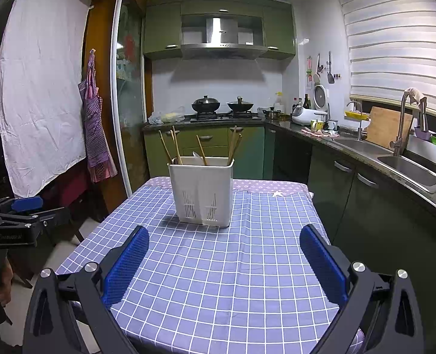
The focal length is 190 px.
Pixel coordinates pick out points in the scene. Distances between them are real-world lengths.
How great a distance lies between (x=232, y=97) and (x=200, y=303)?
2.35m

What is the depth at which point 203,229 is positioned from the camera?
439mm

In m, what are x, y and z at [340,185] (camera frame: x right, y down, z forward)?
(0.639, 0.046, 0.813)

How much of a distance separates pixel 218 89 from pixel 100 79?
1.49 meters

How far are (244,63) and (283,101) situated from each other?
2.413ft

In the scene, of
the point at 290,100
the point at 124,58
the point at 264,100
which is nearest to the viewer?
the point at 124,58

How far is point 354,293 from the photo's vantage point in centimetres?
4.5

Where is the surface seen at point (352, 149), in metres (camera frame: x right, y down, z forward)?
(0.721, -0.149, 0.797)

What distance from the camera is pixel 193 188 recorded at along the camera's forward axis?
412mm

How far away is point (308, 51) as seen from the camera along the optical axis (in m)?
1.59

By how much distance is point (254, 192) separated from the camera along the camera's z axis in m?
0.60

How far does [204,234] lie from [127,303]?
0.24m

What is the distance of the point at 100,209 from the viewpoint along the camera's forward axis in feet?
4.98

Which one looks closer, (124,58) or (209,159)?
(209,159)

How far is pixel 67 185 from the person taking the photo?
3.518ft

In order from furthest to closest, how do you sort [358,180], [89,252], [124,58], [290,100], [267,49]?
[290,100], [267,49], [124,58], [358,180], [89,252]

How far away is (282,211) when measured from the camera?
49.1 centimetres

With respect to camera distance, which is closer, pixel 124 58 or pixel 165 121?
pixel 124 58

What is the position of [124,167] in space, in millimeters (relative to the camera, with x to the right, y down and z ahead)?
(-725, -73, 1307)

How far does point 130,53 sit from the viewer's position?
51.65 inches

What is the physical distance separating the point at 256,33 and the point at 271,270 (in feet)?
8.19

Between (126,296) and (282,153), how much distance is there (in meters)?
1.54

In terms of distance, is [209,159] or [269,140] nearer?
[209,159]
